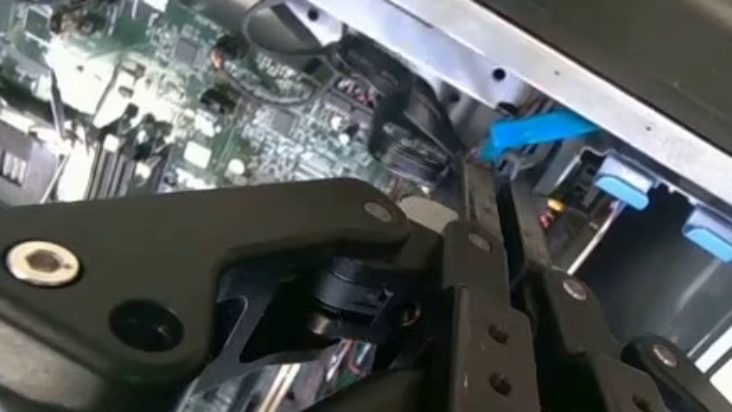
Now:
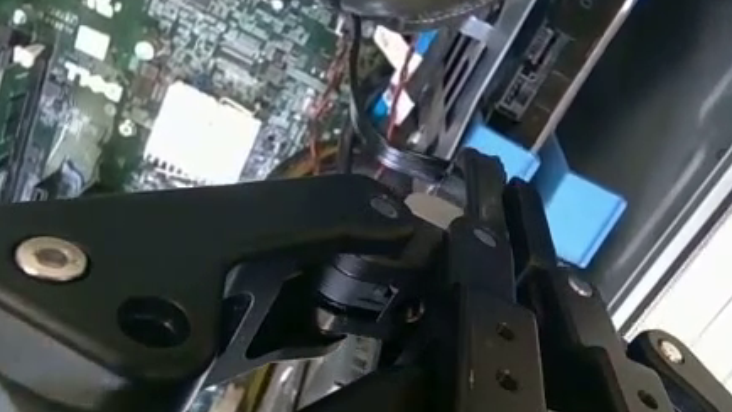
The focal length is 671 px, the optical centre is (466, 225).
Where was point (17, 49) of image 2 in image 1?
[139, 164]
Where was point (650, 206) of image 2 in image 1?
hidden
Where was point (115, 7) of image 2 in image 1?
[216, 129]
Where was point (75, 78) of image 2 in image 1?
[183, 181]
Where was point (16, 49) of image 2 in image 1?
[138, 164]
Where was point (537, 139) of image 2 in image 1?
hidden
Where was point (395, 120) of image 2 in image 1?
hidden
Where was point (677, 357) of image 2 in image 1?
on the gripper
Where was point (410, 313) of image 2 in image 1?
on the gripper
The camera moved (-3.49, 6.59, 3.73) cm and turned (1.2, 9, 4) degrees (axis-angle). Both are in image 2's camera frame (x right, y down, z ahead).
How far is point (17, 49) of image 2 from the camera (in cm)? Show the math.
Match in image 1: (139, 164)
Lens distortion: small
With the camera's turn undone = (139, 164) rotated by (-1.2, -9, -4) degrees = (-6, 202)
Parallax in y = 202 - 49 = 153 px
Pixels from centre = 202 - 225 = -23 px
Depth = (focal length · move down - pixels from centre · move ahead) / parallax = (671 · 6.59 - (-23) · 3.73) / 153 = (4421.89 - (-85.79)) / 153 = 4507.68 / 153 = 29.5 cm
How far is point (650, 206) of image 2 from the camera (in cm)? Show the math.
Match in image 1: hidden, so can't triangulate
Depth ≈ 22.0 cm
